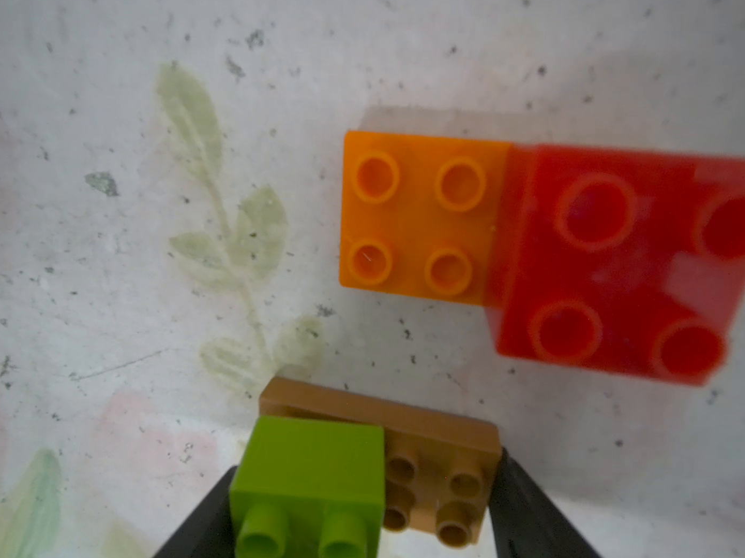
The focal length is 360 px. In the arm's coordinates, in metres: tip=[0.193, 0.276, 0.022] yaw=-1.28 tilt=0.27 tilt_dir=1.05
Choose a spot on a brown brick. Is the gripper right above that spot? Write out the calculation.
Brown brick: at (442, 496)
Spot straight below the gripper: (369, 481)
Offset right in the image ≈ 0.019 m
Offset up in the image ≈ -0.003 m
Image right, in the arm's axes = (cos(yaw), sin(yaw)) = (cos(-1.28), sin(-1.28)) = (0.287, -0.958)
Image up, in the arm's axes = (-sin(yaw), cos(yaw)) = (0.958, 0.287)
Move = offset right × image right + offset up × image up = 0.019 × (0.287, -0.958) + (-0.003) × (0.958, 0.287) = (0.003, -0.019) m
Target = tip + move = (0.193, 0.276) + (0.003, -0.019) = (0.196, 0.257) m
Distance to move = √(0.003² + (-0.019)²) = 0.019 m
Lined up (within 0.02 m)? 0.019 < 0.02, so yes
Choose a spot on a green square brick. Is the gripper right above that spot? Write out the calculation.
Green square brick: at (308, 480)
Spot straight below the gripper: (369, 481)
Offset right in the image ≈ -0.009 m
Offset up in the image ≈ 0.015 m
Image right, in the arm's axes = (cos(yaw), sin(yaw)) = (cos(-1.28), sin(-1.28)) = (0.287, -0.958)
Image up, in the arm's axes = (-sin(yaw), cos(yaw)) = (0.958, 0.287)
Move = offset right × image right + offset up × image up = -0.009 × (0.287, -0.958) + 0.015 × (0.958, 0.287) = (0.012, 0.013) m
Target = tip + move = (0.193, 0.276) + (0.012, 0.013) = (0.205, 0.289) m
Distance to move = √(0.012² + 0.013²) = 0.018 m
Lined up (within 0.02 m)? 0.018 < 0.02, so yes
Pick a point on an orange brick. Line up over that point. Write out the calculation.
Orange brick: at (420, 218)
Spot straight below the gripper: (369, 481)
Offset right in the image ≈ 0.011 m
Offset up in the image ≈ 0.065 m
Image right, in the arm's axes = (cos(yaw), sin(yaw)) = (cos(-1.28), sin(-1.28)) = (0.287, -0.958)
Image up, in the arm's axes = (-sin(yaw), cos(yaw)) = (0.958, 0.287)
Move = offset right × image right + offset up × image up = 0.011 × (0.287, -0.958) + 0.065 × (0.958, 0.287) = (0.065, 0.008) m
Target = tip + move = (0.193, 0.276) + (0.065, 0.008) = (0.258, 0.284) m
Distance to move = √(0.065² + 0.008²) = 0.065 m
Lined up already (within 0.02 m)? 0.065 ≥ 0.02, so no
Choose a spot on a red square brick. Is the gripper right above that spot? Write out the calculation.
Red square brick: at (638, 262)
Spot straight below the gripper: (369, 481)
Offset right in the image ≈ 0.042 m
Offset up in the image ≈ 0.063 m
Image right, in the arm's axes = (cos(yaw), sin(yaw)) = (cos(-1.28), sin(-1.28)) = (0.287, -0.958)
Image up, in the arm's axes = (-sin(yaw), cos(yaw)) = (0.958, 0.287)
Move = offset right × image right + offset up × image up = 0.042 × (0.287, -0.958) + 0.063 × (0.958, 0.287) = (0.072, -0.022) m
Target = tip + move = (0.193, 0.276) + (0.072, -0.022) = (0.265, 0.254) m
Distance to move = √(0.072² + (-0.022)²) = 0.075 m
Lined up (within 0.02 m)? 0.075 ≥ 0.02, so no
